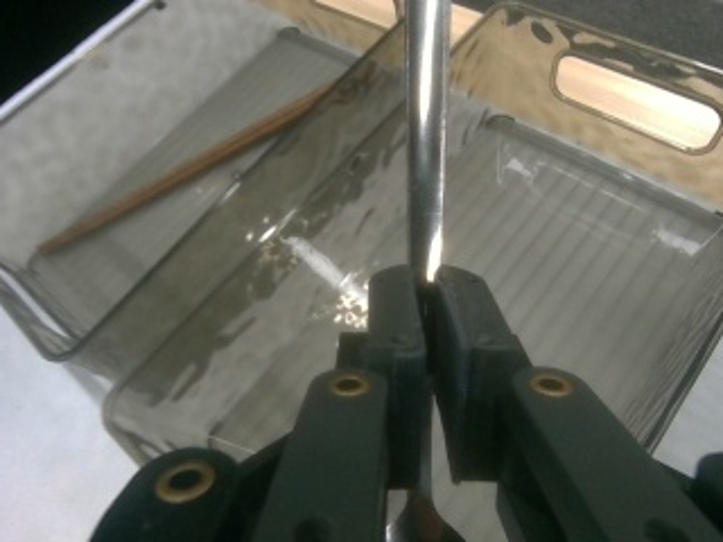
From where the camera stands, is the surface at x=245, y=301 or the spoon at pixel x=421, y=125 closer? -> spoon at pixel x=421, y=125
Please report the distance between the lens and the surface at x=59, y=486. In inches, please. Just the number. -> 9.8
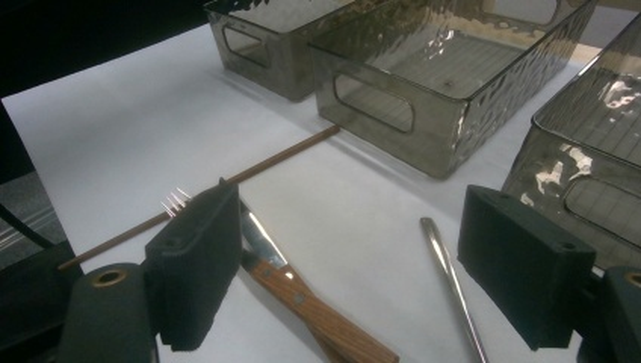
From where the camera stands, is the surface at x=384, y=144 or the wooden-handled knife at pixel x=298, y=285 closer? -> wooden-handled knife at pixel x=298, y=285
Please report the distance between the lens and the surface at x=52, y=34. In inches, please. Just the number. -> 27.1
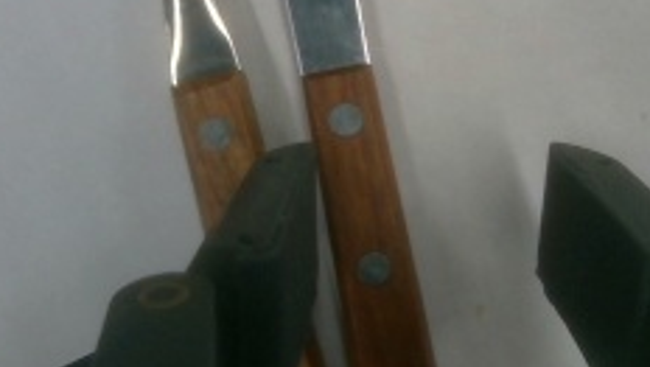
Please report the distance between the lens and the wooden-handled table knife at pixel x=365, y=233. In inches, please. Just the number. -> 4.2
